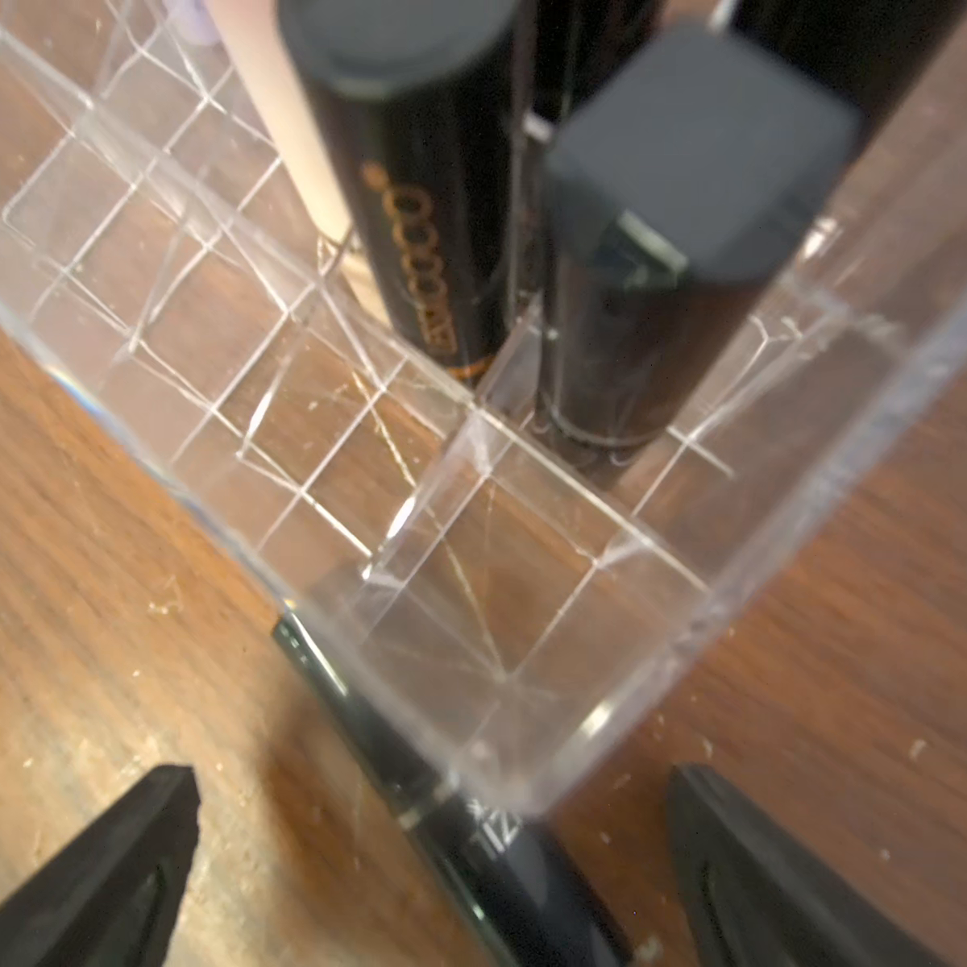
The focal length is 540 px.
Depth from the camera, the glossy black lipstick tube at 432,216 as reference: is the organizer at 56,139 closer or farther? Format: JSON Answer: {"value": "farther"}
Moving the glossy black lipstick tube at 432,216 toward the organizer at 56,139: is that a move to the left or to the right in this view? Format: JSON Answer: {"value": "left"}
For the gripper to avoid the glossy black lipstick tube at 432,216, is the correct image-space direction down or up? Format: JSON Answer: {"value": "down"}
